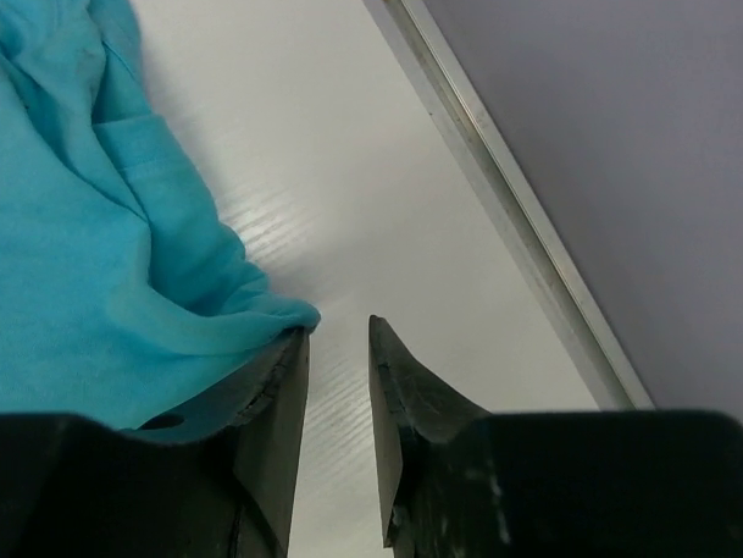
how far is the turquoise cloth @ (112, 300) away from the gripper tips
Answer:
8.3 cm.
